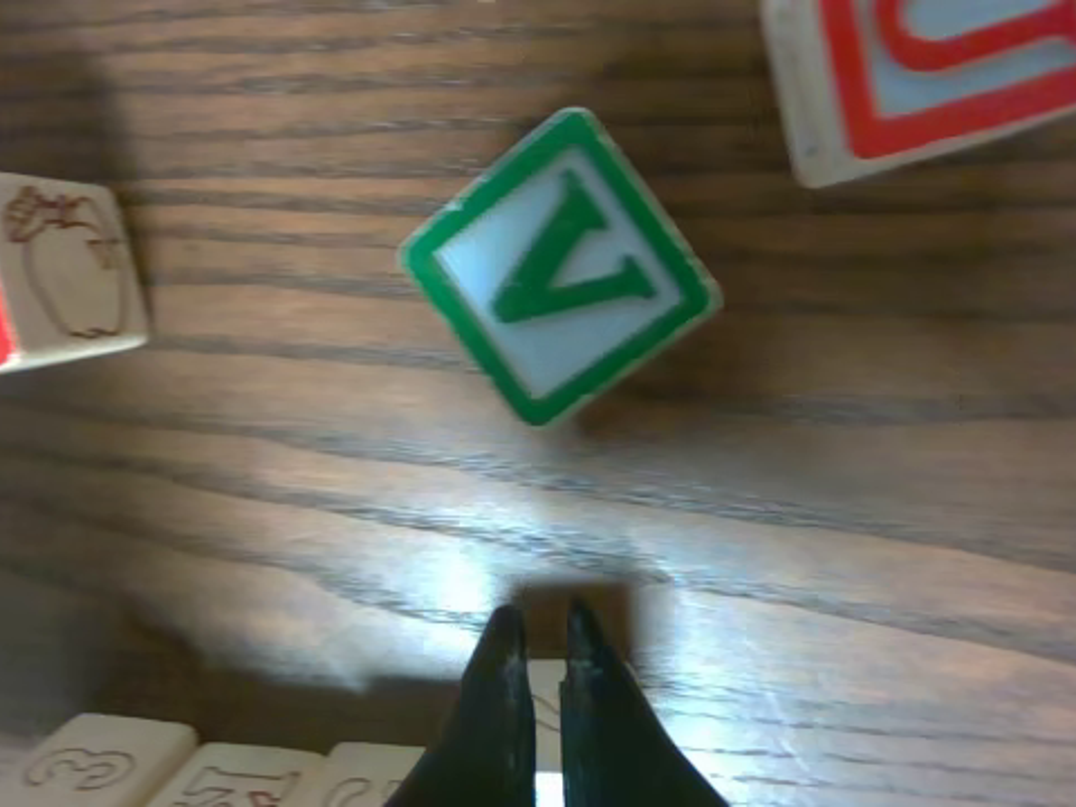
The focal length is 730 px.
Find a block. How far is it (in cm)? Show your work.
Position in the image: (559, 272)
Edge pixels: (485, 172), (632, 368)
Span in pixels = √((632 − 485)² + (368 − 172)²) = 245 px
Actual span ≈ 3.0 cm
Distance from the camera = focal length × actual span / span in pixels = 730 × 3.0 / 245 = 8.9 cm
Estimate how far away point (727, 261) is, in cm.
11.4
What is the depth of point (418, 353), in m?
0.13
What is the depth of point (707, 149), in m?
0.11
